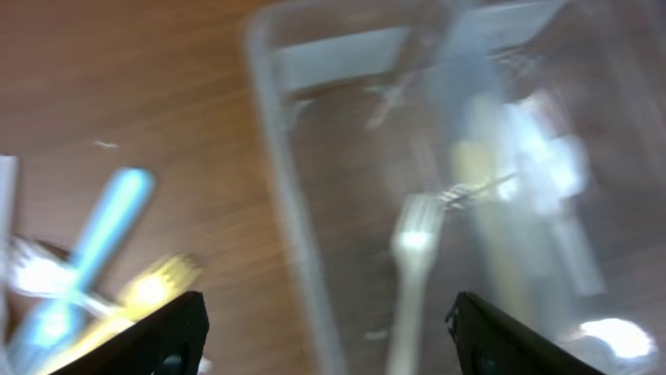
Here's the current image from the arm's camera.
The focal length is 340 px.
Query: If the robot pushed the white fork at (414, 241) sideways toward the pale blue utensil at (49, 328), would it push to the right or left, as seen by the camera?
A: left
B: right
Result: A
Query: If the white fork at (414, 241) and the pale blue utensil at (49, 328) were packed into a tray keeping their left-to-right order from the photo, which end would the white fork at (414, 241) go in, right or left?
A: left
B: right
Result: B
